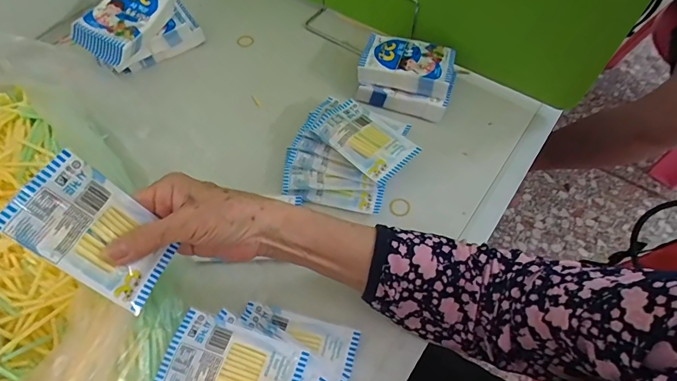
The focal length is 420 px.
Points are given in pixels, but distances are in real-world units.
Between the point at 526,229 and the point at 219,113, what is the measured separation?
78.8 centimetres

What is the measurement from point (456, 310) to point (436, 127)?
232 millimetres

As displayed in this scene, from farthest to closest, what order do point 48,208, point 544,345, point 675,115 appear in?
point 675,115 → point 544,345 → point 48,208

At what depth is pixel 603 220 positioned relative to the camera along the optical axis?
100.3 cm

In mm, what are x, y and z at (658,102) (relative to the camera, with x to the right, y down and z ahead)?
(496, -136, 652)

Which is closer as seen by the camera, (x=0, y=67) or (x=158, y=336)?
(x=158, y=336)

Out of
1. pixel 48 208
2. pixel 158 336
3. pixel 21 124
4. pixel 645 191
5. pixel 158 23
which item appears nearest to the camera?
pixel 48 208

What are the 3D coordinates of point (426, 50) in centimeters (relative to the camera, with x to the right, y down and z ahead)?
(10.5, -16.7, 49.9)

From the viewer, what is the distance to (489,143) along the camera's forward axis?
49.2cm

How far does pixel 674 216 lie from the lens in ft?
3.293

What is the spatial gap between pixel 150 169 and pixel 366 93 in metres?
0.257

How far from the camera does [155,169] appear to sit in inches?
17.68

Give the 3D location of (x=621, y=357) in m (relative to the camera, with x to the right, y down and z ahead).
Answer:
(0.171, 0.101, 0.253)

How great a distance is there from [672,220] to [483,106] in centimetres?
80.7

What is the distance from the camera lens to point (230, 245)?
31.8 centimetres

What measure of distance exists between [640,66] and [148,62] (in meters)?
1.378

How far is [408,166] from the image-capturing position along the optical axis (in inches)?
17.93

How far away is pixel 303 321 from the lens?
0.371 metres

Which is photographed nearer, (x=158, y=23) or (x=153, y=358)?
(x=153, y=358)

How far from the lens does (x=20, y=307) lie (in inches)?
13.20

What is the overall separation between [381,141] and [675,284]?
0.272m

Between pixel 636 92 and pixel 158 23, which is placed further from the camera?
pixel 636 92

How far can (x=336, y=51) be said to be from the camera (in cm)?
55.6
